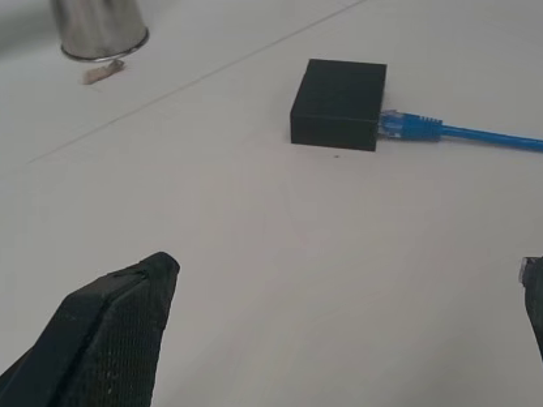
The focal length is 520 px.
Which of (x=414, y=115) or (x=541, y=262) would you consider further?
(x=414, y=115)

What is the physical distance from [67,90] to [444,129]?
0.225 metres

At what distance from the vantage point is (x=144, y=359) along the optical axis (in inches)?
3.36

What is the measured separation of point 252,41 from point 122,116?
0.348 ft

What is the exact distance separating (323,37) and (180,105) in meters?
0.110

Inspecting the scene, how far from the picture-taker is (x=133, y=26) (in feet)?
1.169

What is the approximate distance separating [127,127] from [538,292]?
0.247m

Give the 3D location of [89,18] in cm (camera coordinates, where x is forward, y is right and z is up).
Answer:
(34.1, -11.6, 11.8)

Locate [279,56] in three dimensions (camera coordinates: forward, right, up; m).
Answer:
(0.333, 0.006, 0.093)

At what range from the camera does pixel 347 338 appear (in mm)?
176

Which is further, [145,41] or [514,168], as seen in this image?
[145,41]

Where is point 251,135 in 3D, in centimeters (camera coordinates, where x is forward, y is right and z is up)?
(27.9, -1.0, 3.6)

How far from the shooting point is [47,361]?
6.5 centimetres

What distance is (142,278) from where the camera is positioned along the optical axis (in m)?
0.089

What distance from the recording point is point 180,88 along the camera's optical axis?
317mm

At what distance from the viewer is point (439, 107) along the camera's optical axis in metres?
0.278

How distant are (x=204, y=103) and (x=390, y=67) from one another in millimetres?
114

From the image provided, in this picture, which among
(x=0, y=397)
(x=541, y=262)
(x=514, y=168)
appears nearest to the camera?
(x=0, y=397)

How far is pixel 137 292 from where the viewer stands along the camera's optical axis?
83mm

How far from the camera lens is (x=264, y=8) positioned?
38.4 cm

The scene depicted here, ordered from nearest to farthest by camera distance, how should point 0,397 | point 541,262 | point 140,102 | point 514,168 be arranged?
point 0,397 → point 541,262 → point 514,168 → point 140,102

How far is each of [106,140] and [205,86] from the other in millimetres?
68
